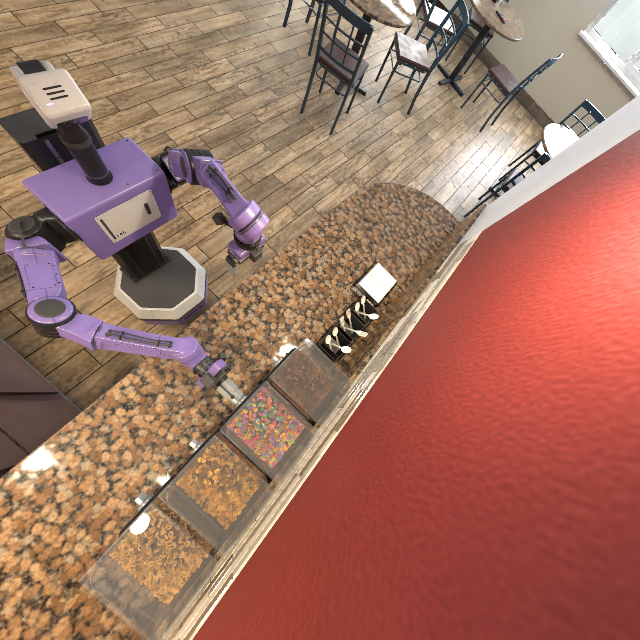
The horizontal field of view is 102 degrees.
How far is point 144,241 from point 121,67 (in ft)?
6.671

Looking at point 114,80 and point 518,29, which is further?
point 518,29

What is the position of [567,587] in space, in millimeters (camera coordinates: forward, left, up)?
(194, -188, -203)

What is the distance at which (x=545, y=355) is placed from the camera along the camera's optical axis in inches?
14.56

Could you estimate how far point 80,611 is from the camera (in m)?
0.683

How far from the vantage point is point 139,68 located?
219.4cm

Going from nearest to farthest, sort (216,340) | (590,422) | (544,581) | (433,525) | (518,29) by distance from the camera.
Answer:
(544,581) → (590,422) → (433,525) → (216,340) → (518,29)

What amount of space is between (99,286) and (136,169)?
48.39 inches

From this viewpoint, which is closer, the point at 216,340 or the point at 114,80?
the point at 216,340

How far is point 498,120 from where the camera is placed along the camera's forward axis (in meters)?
3.877

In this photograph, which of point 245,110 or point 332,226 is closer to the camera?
point 332,226

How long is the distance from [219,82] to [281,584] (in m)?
3.461

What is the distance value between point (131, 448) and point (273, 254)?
1647 millimetres

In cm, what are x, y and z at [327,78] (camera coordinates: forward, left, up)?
(291.1, -8.5, 274.9)

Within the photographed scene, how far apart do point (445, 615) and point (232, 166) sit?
106.60 inches

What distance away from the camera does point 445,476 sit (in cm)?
34.6

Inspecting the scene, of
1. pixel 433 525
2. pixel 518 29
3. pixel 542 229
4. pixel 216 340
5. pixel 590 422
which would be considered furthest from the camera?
pixel 518 29

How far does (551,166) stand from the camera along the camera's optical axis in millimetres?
1054

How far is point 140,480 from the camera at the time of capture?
2.594 feet

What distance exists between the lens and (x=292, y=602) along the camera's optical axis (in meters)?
0.385

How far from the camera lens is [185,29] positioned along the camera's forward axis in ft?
8.058

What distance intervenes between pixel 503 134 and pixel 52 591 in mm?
5820

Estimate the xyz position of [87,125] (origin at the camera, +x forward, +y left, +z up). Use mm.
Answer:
(775, 704, 589)
